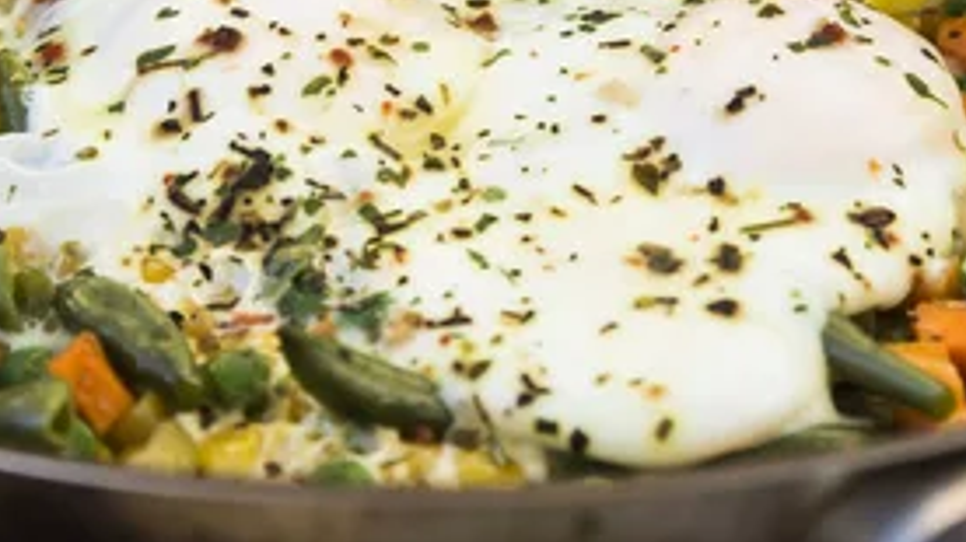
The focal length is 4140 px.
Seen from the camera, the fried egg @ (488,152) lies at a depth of 56.0 cm.
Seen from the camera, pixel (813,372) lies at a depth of 51.9 cm.
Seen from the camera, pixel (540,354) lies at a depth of 51.5 cm.
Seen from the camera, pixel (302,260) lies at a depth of 54.0 cm.
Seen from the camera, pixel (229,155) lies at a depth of 55.4 cm.
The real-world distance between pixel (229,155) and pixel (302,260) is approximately 2.2 cm.
